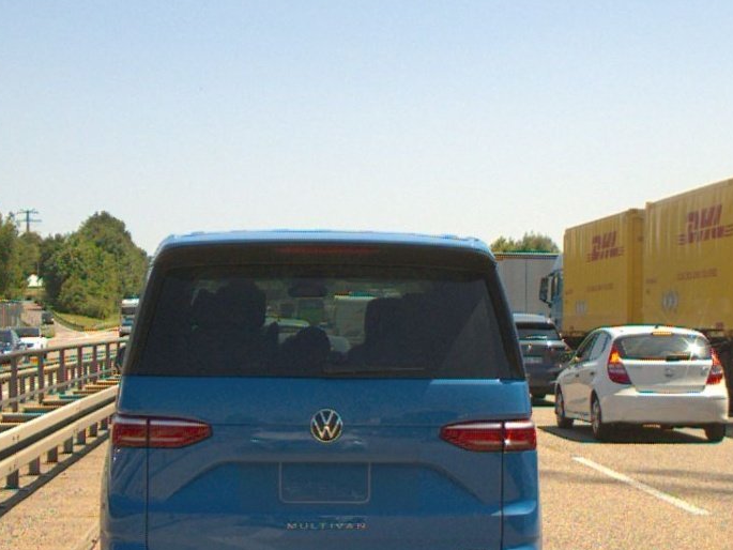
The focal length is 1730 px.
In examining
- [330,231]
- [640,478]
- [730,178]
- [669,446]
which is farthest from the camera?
[730,178]

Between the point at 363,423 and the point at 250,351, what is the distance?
0.55 m

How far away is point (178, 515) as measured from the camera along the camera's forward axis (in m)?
6.93

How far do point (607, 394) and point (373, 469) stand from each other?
16314 mm

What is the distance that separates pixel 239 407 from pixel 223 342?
389 millimetres

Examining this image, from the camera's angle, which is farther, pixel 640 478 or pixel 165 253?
pixel 640 478

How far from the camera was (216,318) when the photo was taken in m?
6.96

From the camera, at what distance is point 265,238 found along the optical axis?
707 centimetres

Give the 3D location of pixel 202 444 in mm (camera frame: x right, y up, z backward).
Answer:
(-661, -652, -6930)

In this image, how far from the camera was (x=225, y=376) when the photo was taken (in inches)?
273

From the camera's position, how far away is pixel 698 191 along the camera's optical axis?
33.3 m

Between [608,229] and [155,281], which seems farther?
[608,229]

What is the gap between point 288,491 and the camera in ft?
23.0

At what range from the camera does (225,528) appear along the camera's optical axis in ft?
22.7

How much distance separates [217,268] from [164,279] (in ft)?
0.81

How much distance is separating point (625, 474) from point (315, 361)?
10.8 meters

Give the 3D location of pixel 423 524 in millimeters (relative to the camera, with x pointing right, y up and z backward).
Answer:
(226, -953, -6904)

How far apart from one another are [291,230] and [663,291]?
95.3 feet

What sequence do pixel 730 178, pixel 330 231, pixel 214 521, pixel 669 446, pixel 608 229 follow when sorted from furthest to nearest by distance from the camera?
pixel 608 229, pixel 730 178, pixel 669 446, pixel 330 231, pixel 214 521

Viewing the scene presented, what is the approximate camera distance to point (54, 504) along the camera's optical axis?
44.0 feet

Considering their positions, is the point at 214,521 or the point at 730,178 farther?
the point at 730,178

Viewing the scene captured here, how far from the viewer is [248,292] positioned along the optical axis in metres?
7.12

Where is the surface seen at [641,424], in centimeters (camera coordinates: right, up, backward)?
(370, -193, -2339)
